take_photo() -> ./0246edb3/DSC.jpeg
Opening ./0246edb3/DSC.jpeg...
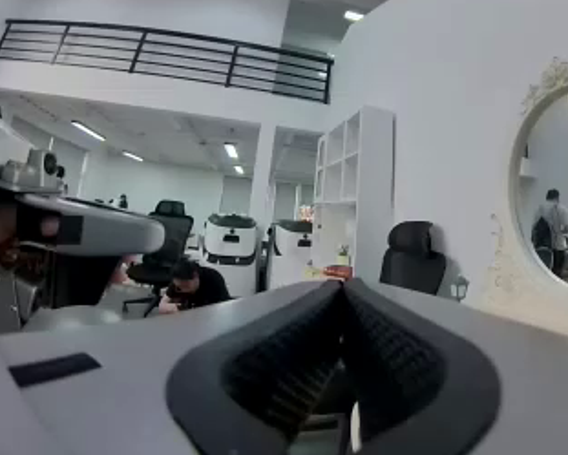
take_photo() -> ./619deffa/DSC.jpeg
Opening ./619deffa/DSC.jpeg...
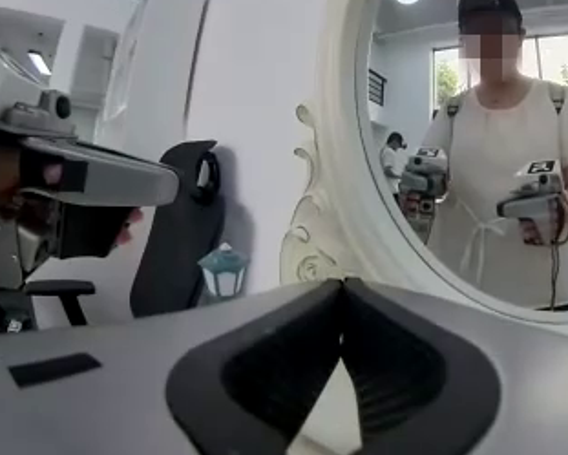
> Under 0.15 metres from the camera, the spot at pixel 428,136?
No
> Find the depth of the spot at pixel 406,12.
Around 0.25 metres
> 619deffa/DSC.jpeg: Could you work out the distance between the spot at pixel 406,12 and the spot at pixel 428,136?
Around 0.17 metres
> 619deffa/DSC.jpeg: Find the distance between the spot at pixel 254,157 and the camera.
Around 0.68 metres
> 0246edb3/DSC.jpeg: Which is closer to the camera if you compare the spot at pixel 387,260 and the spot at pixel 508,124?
The spot at pixel 508,124
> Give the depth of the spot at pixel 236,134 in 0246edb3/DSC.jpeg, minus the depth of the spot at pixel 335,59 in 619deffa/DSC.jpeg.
4.14 metres
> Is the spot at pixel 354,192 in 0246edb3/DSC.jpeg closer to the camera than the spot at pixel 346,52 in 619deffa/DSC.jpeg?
No
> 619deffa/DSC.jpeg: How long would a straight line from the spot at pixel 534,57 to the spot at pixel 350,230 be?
Around 0.28 metres
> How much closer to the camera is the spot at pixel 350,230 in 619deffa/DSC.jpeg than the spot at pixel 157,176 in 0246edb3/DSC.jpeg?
6.14 metres
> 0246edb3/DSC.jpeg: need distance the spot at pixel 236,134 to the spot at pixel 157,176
Around 2.99 metres
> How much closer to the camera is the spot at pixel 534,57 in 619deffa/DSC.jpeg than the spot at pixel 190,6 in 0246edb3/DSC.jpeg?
3.54 metres
